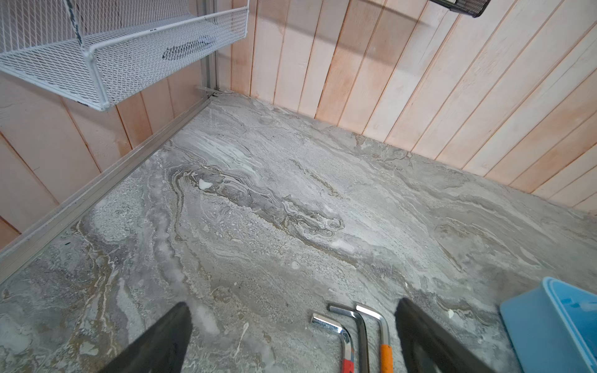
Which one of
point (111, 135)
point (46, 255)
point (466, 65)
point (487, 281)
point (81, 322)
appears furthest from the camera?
point (466, 65)

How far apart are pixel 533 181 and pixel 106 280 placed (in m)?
0.902

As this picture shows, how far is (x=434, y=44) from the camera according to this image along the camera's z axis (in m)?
0.434

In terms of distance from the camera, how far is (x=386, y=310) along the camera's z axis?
0.866 feet

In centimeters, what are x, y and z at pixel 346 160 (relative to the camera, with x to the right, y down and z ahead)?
(11.6, -6.5, 45.6)

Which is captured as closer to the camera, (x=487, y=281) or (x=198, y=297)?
(x=198, y=297)

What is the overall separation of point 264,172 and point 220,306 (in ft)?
0.691

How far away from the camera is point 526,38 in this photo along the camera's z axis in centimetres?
39.8

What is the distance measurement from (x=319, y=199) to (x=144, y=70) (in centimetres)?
28.0

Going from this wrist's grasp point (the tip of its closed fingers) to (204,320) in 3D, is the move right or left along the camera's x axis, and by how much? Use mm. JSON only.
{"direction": "left", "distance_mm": 90}

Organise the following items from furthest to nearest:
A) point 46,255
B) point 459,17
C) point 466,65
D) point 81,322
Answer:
point 466,65 → point 459,17 → point 46,255 → point 81,322

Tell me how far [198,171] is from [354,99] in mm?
406

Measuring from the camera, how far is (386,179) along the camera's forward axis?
441mm

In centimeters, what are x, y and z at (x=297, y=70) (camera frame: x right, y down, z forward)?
(1.2, -28.1, 51.8)

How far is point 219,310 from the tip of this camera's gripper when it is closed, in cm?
16.7

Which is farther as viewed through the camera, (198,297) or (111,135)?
(111,135)

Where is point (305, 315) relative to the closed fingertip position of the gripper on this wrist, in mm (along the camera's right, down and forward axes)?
(16, 82, 146)

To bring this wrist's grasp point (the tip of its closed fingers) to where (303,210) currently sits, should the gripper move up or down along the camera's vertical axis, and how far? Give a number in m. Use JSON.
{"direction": "up", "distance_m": 0.023}

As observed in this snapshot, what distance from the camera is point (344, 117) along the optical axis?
1.835 ft

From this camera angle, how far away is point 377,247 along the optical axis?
1.063 feet

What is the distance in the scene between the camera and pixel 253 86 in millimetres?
563

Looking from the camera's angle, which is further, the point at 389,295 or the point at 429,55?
the point at 429,55

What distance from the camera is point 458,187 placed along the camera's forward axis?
486 millimetres

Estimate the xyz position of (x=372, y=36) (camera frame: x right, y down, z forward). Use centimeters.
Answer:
(17.2, -31.2, 44.8)

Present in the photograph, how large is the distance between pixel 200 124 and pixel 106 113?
14.2 centimetres

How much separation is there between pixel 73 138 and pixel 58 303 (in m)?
0.216

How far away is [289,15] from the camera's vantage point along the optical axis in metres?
0.457
